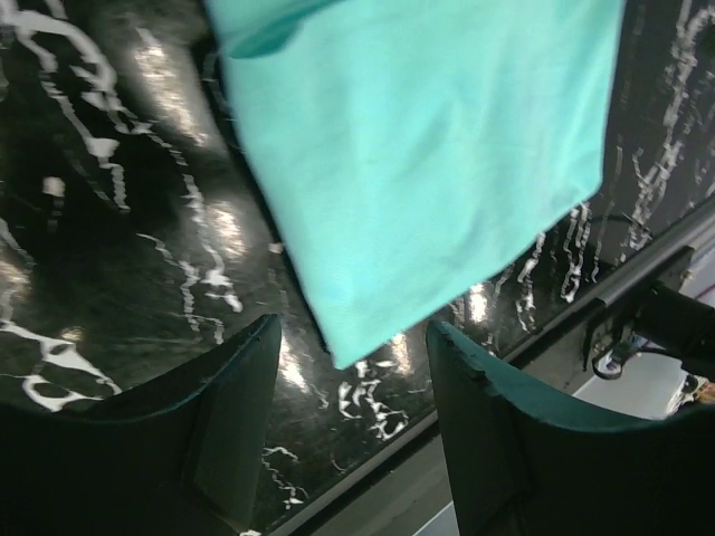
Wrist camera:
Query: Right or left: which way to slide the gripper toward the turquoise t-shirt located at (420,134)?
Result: right
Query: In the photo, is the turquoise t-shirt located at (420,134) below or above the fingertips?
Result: above
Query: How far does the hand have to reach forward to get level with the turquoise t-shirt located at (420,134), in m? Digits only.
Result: 0.102
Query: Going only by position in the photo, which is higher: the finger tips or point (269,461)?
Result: the finger tips
